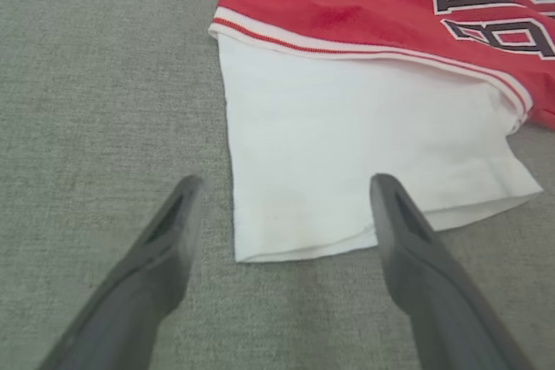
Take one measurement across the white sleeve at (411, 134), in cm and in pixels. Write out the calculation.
True size ~ 13.2 cm
Edges: (228, 149), (520, 126)
Apparent size = sqrt((520 - 228)**2 + (149 - 126)**2) = 293 px
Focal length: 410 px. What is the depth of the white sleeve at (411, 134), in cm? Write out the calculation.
Depth = focal length * true size / apparent size = 410 * 13.2 / 293 = 18.5 cm
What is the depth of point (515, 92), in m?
0.185
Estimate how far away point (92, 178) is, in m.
0.153
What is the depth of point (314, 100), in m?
0.187
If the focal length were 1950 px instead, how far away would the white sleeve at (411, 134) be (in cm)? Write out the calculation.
Depth = focal length * true size / apparent size = 1950 * 13.2 / 293 = 87.8 cm
